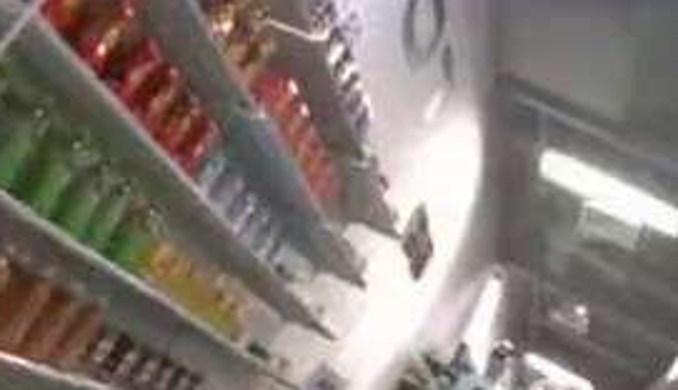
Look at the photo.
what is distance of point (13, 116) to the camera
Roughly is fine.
About 199 cm.
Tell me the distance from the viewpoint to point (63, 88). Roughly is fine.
207 cm.
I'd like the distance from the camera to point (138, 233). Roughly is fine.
Estimated at 264 cm.
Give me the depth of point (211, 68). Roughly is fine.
It's roughly 248 cm from the lens.
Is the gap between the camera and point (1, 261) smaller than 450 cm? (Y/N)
Y
